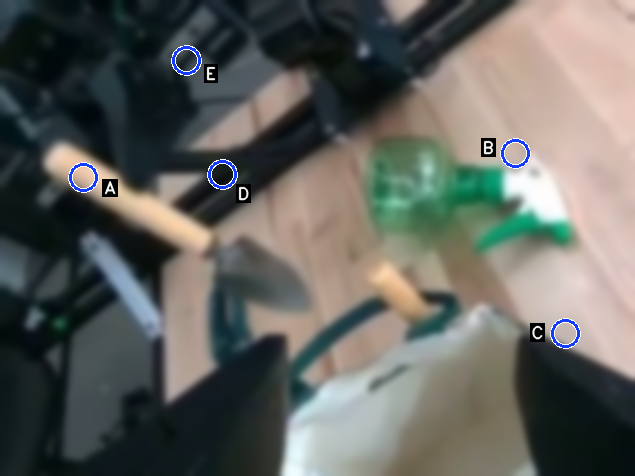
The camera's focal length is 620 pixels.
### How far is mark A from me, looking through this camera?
around 33.1 centimetres

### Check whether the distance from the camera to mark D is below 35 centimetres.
no

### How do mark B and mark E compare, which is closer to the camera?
mark E

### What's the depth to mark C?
around 45.2 centimetres

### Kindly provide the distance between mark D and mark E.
around 45.8 centimetres

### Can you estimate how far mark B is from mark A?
around 38.3 centimetres

